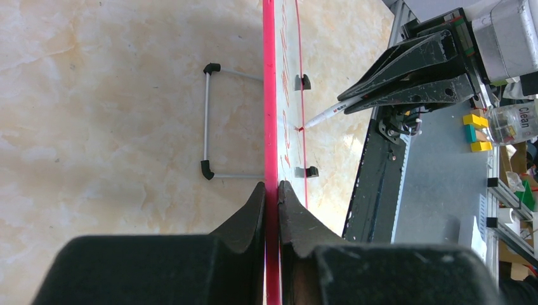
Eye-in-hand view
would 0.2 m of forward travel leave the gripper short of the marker No.
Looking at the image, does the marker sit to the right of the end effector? Yes.
